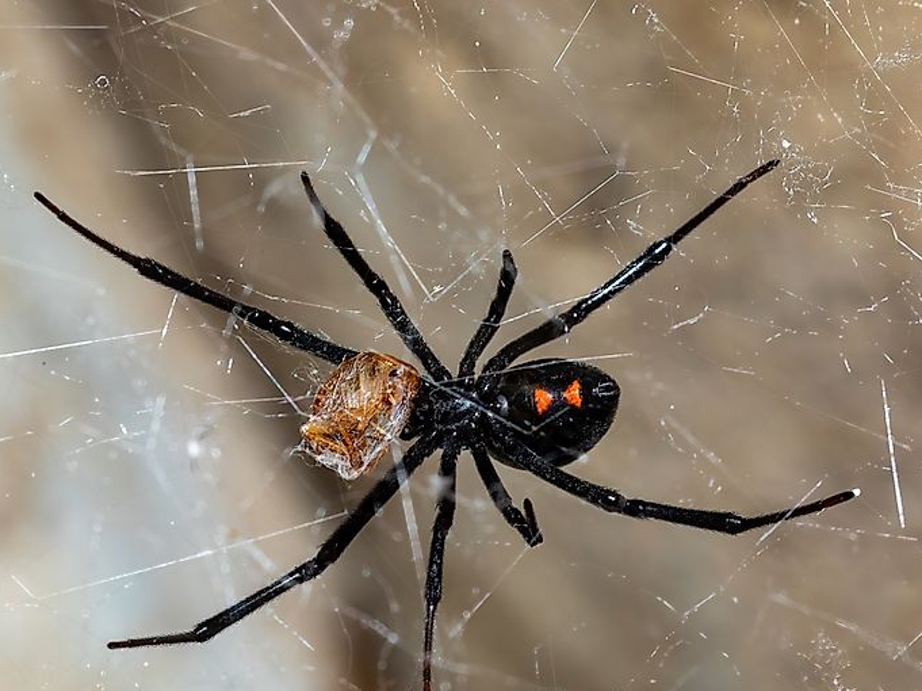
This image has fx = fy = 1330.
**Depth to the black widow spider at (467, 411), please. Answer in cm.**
6.5

